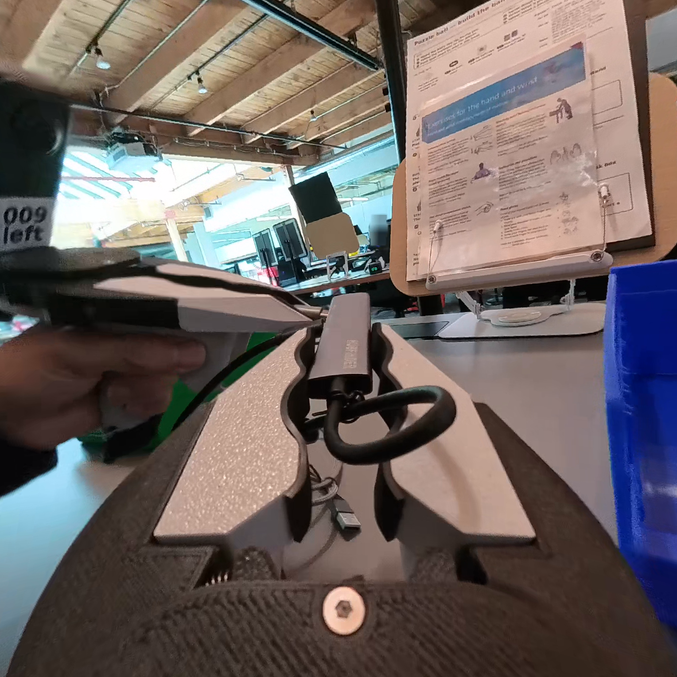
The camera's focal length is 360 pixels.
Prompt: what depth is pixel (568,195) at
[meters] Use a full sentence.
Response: The distance from the camera to pixel (568,195) is 0.444 m.

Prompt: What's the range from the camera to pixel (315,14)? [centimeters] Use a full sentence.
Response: The camera sees pixel (315,14) at a depth of 432.0 cm.

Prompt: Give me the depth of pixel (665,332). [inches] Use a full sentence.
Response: The estimated depth of pixel (665,332) from the camera is 12.3 in.

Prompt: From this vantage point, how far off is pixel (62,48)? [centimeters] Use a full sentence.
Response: From the viewpoint of this photo, pixel (62,48) is 394.3 cm away.

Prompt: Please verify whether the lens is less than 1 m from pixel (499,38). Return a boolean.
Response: true

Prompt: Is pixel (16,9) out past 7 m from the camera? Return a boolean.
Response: false

